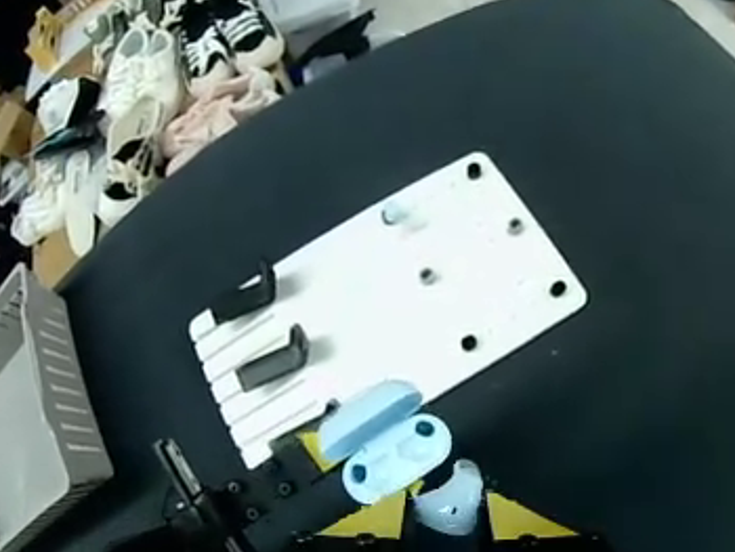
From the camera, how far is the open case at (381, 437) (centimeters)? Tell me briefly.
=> It's about 17.4 cm away.
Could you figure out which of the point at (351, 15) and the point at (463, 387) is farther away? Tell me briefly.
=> It's the point at (351, 15).
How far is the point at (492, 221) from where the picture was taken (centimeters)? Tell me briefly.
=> Roughly 34.3 cm.
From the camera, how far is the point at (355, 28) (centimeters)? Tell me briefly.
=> About 125.3 cm.
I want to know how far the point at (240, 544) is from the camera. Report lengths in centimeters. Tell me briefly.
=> Roughly 17.5 cm from the viewpoint.
